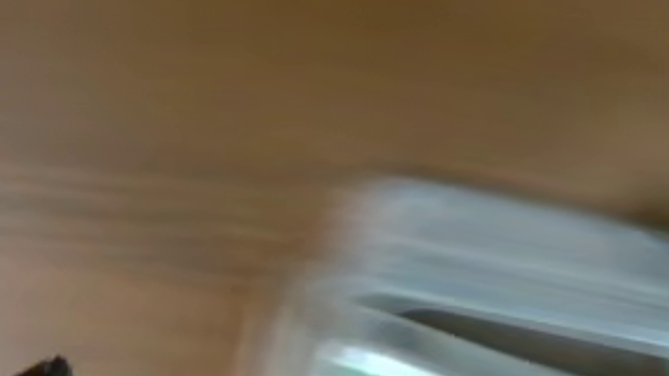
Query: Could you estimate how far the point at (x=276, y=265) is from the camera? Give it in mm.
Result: Roughly 288 millimetres.
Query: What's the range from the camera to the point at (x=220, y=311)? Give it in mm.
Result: Maybe 297 millimetres.
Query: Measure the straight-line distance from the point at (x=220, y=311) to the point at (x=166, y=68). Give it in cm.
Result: I'd say 9.2 centimetres.
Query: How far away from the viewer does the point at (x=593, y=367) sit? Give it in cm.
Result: 29.2 centimetres from the camera.
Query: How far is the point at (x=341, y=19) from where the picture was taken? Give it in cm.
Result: Close to 25.6 centimetres.
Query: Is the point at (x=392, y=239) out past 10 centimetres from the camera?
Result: Yes.
